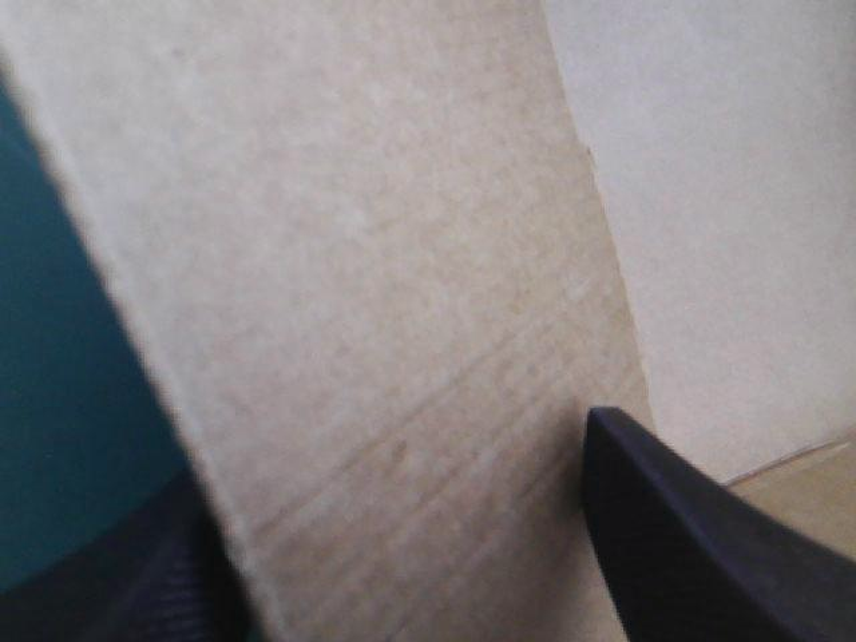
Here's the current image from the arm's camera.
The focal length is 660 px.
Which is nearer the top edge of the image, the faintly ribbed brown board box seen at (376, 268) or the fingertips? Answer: the faintly ribbed brown board box seen at (376, 268)
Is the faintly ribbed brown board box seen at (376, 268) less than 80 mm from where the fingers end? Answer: yes
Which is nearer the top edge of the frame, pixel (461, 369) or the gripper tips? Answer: pixel (461, 369)
